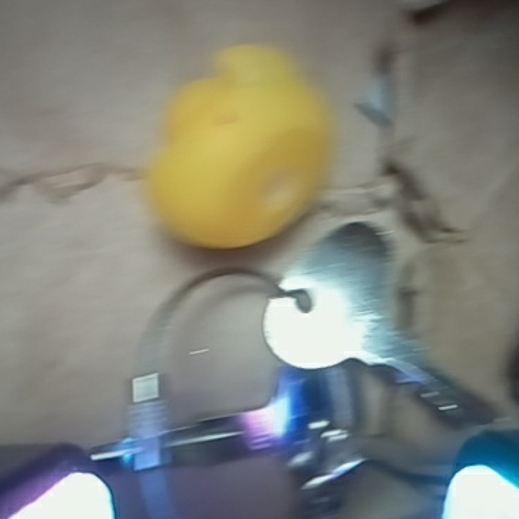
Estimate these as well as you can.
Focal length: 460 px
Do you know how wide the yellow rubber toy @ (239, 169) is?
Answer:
3.2 centimeters
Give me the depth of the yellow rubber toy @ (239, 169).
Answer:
6.9 centimeters
